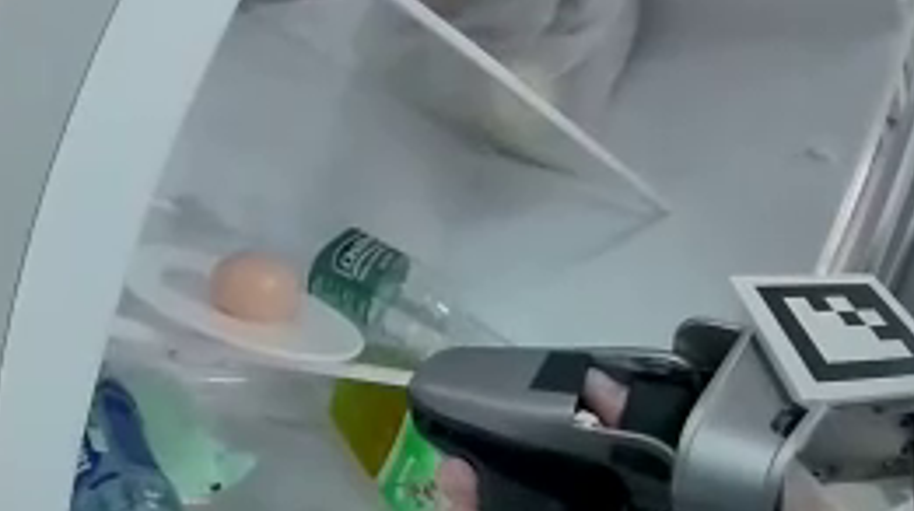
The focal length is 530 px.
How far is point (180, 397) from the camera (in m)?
0.414
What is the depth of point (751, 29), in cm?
45.6
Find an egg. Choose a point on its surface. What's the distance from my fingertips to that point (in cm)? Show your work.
Where the fingertips would meet: pixel (549, 507), depth ≈ 11.0 cm
Egg: pixel (253, 292), depth ≈ 28.0 cm
Forward = object depth - fingertip depth = 28.0 - 11.0 = 17.0 cm
Right of the fingertips ≈ -15.4 cm
Down from the fingertips ≈ -3.8 cm
Straight-line distance = √(forward² + right² + down²) = √(17.0² + (-15.4)² + (-3.8)²) = 23.3 cm
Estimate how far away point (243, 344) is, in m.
0.250
